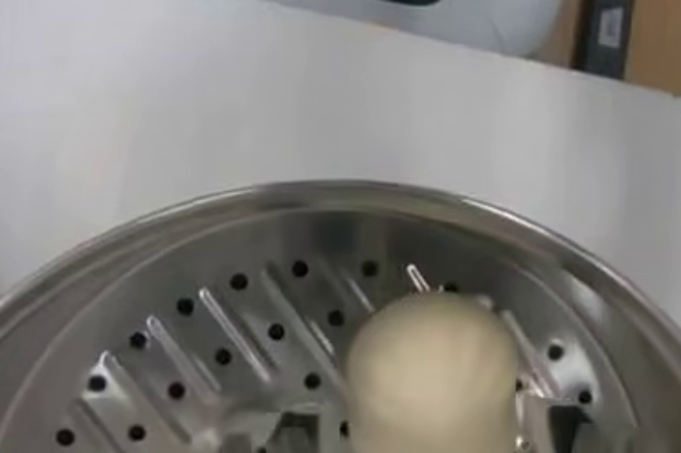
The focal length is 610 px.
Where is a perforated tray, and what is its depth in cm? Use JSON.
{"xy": [162, 406], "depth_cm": 24.0}
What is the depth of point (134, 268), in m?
0.222
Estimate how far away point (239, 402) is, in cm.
24.4
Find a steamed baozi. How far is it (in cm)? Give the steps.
Location: (434, 378)
Edges: (347, 381), (516, 381)
Apparent size = 516 - 347 = 169 px
Physical size ~ 6.1 cm
Distance = focal length * physical size / apparent size = 610 * 6.1 / 169 = 22.0 cm
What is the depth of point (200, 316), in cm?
23.9
